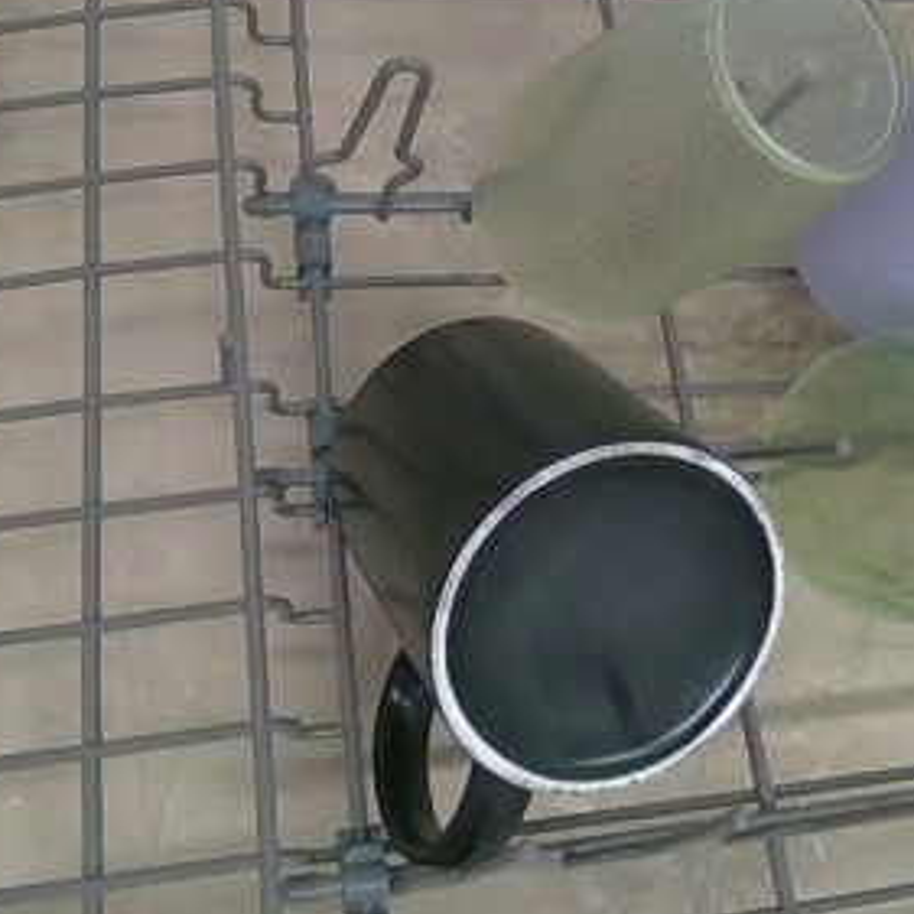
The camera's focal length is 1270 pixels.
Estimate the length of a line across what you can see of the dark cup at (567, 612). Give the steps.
True span ≈ 11.7 cm
Endpoints: (519, 319), (596, 788)
Span in pixels = √((596 − 519)² + (788 − 319)²) = 475 px
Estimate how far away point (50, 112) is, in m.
0.42
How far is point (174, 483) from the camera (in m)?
0.37
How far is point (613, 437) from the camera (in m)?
0.26
